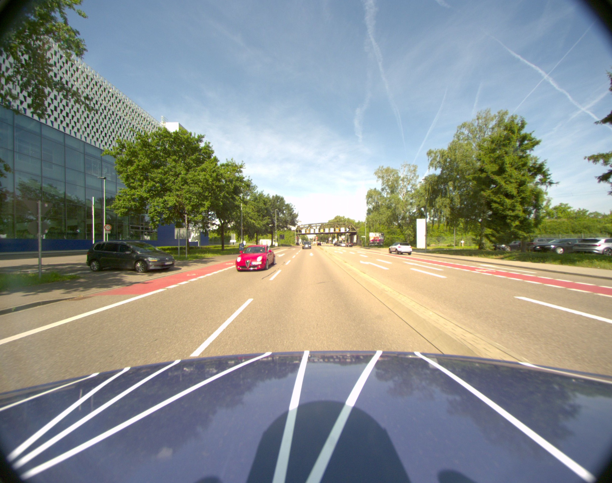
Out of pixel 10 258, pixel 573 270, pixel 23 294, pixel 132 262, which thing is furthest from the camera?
pixel 10 258

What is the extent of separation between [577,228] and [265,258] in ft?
206

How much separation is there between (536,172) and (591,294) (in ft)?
50.3

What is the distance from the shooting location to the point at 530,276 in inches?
429

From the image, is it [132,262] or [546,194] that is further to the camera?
[546,194]

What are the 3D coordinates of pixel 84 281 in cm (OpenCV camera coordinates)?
(-949, 161, 915)

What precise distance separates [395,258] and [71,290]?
2098cm

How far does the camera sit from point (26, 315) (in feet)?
18.0

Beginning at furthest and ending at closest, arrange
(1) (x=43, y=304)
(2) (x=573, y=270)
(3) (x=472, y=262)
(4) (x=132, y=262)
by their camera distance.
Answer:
(3) (x=472, y=262)
(2) (x=573, y=270)
(4) (x=132, y=262)
(1) (x=43, y=304)

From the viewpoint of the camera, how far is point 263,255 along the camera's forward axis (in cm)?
1221

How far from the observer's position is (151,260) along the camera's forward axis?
1114cm

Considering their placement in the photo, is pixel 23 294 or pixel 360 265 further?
pixel 360 265

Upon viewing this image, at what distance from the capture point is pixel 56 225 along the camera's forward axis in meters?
44.3

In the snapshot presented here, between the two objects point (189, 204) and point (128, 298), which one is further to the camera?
point (189, 204)

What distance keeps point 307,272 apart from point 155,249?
29.9ft

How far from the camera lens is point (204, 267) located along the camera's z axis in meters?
15.0

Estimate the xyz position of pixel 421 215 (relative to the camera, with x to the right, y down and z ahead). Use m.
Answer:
(25.85, -6.38, 48.72)

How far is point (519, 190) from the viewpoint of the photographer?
1738 centimetres

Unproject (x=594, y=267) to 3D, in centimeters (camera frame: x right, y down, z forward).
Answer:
(1653, 134, 1238)

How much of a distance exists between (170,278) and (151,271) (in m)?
1.12

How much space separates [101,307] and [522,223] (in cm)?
2639

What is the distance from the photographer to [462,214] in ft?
77.5

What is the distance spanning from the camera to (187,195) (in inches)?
785
